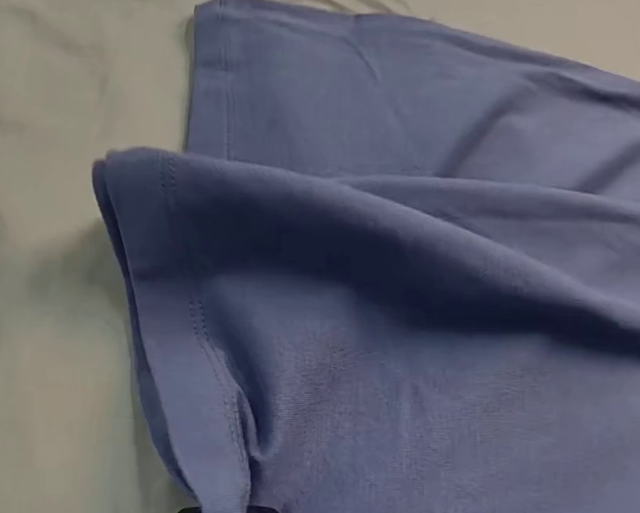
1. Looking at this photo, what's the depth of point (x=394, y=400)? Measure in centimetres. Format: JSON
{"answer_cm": 14.7}
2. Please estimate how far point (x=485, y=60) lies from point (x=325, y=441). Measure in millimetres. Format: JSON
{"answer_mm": 252}
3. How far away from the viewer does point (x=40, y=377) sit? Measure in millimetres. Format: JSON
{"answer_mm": 125}
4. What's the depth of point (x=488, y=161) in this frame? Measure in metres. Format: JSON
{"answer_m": 0.219}
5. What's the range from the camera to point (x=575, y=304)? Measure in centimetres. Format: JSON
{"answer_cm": 17.2}
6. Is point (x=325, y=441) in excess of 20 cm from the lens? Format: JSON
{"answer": false}
